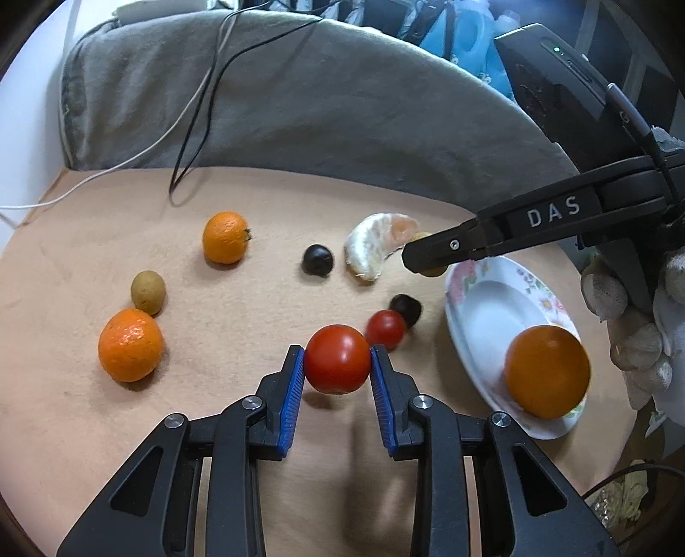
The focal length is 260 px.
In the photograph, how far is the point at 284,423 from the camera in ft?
0.238

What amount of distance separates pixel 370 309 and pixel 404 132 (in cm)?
21.6

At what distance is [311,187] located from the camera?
0.895ft

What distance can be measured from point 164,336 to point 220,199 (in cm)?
14.3

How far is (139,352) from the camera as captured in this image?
9.8 cm

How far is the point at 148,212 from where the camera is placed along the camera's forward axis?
0.613ft

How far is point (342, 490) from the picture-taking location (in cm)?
10.1

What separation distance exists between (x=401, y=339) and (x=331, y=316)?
48 millimetres

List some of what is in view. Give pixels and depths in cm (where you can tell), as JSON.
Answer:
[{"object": "white cable", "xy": [108, 171]}, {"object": "grey cushion", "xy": [321, 99], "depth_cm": 22.4}, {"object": "small red tomato", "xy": [385, 329], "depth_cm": 15.7}, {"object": "large red tomato", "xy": [337, 362], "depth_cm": 10.7}, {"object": "black cable", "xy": [209, 118]}]

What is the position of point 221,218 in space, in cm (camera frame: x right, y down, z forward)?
(-7.9, -4.5, 16.3)

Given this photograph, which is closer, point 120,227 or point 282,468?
point 282,468

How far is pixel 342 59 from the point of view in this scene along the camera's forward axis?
7.51 inches

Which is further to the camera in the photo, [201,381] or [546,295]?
[546,295]

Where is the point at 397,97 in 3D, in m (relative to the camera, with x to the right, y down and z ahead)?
(0.064, -0.203, 0.228)

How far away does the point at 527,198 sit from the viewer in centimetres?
6.6

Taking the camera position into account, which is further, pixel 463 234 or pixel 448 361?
pixel 448 361

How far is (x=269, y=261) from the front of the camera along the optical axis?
7.46 inches

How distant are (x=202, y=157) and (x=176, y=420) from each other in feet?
0.932
